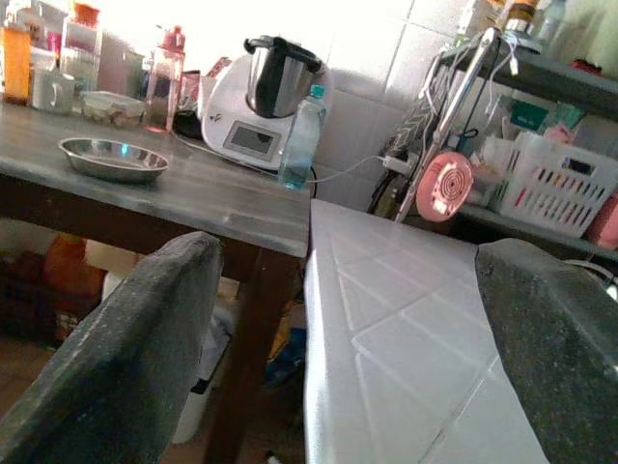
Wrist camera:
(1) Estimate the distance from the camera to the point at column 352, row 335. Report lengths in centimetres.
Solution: I'd say 37.4 centimetres.
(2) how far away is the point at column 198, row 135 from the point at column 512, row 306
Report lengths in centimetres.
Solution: 111.0 centimetres
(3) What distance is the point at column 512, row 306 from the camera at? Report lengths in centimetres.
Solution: The camera is 8.3 centimetres from the point at column 512, row 306.
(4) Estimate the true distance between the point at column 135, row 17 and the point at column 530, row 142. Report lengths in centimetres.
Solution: 111.1 centimetres or so.
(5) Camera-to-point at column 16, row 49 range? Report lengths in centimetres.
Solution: It's 83.6 centimetres away.
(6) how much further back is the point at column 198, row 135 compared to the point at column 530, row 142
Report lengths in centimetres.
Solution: 24.6 centimetres farther.
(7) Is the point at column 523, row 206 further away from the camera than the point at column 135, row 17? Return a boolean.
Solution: False
